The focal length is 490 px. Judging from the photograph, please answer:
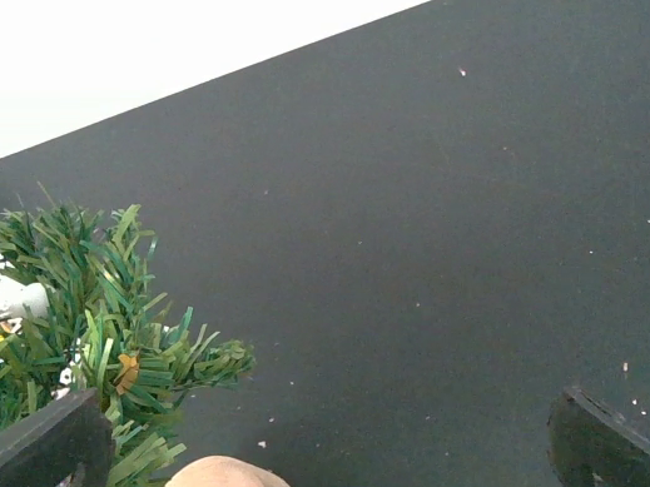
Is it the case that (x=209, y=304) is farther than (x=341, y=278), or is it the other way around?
(x=209, y=304)

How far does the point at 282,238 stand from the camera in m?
0.456

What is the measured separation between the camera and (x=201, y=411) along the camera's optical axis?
1.279 feet

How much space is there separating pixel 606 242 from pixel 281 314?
0.248 metres

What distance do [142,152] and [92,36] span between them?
0.154 metres

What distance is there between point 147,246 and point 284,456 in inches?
11.28

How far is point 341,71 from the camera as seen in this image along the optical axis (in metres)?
0.556

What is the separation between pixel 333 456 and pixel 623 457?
0.949 feet

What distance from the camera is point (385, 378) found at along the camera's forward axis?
0.346m

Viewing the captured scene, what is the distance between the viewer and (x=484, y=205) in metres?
0.389

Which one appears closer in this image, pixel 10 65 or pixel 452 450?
pixel 452 450

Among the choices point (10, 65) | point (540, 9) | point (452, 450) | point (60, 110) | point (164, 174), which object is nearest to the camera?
point (452, 450)

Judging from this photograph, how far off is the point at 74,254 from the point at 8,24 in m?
0.576

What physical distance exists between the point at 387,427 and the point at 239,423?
11.6 cm

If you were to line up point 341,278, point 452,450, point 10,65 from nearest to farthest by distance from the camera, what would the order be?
1. point 452,450
2. point 341,278
3. point 10,65

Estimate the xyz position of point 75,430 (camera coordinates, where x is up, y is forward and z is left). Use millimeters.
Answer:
(-29, 75, 39)

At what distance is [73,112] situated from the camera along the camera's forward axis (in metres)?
0.715

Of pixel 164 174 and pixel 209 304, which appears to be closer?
pixel 209 304

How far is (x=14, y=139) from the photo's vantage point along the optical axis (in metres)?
0.767

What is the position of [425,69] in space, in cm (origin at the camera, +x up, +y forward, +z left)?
(17.8, 50.2, -10.2)

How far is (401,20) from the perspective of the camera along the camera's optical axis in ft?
1.851

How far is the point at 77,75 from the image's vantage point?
660 mm

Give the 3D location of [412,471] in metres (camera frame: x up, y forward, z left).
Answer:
(-0.143, 0.307, -0.055)
